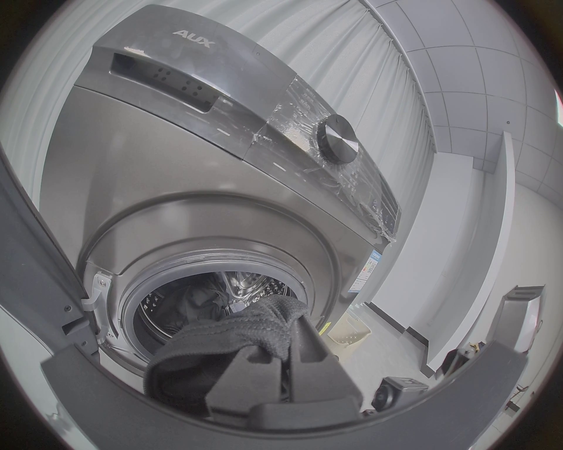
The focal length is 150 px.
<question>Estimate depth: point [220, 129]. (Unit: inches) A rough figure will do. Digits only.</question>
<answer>4</answer>
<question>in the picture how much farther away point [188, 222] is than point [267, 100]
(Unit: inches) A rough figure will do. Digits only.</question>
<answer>1</answer>
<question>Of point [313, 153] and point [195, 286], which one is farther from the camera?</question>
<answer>point [195, 286]</answer>
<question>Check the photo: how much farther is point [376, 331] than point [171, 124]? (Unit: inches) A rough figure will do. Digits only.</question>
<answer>49</answer>
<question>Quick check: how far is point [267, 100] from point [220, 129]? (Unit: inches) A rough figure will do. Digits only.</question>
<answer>2</answer>
